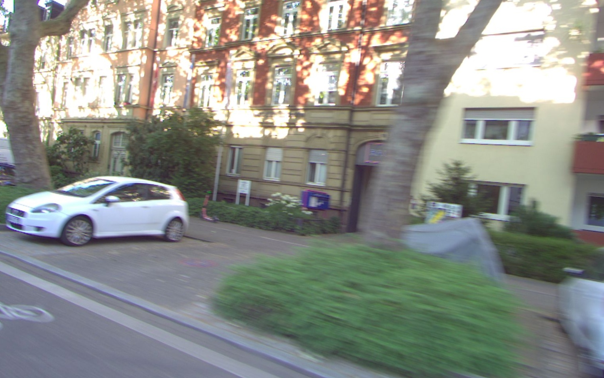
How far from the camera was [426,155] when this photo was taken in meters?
5.65

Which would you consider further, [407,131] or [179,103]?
[179,103]

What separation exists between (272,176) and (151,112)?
7.25 metres

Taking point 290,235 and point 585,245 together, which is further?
point 290,235

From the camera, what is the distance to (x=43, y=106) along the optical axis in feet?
102

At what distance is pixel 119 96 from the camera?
2543 cm

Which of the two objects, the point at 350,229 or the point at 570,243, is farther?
the point at 350,229

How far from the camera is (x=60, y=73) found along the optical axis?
30.0 m

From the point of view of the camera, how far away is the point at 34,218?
24.1ft

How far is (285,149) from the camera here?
62.5 feet

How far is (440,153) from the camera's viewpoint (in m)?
15.8

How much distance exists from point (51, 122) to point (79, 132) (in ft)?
14.6

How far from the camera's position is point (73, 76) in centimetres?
2803

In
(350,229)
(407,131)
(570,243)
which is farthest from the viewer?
(350,229)

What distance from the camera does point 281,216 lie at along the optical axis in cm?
1500

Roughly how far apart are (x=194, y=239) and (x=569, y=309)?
8.79 m

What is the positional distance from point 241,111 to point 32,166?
37.9 feet

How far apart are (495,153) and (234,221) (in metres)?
10.4

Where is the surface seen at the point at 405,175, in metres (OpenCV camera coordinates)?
(1.44, -0.18, 5.51)

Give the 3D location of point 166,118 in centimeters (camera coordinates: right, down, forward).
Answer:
(-624, -311, 1777)

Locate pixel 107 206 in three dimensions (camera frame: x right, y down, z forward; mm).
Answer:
(-4212, 371, 8290)

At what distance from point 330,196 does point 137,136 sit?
32.7 feet

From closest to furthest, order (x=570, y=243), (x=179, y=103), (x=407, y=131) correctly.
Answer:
1. (x=407, y=131)
2. (x=570, y=243)
3. (x=179, y=103)
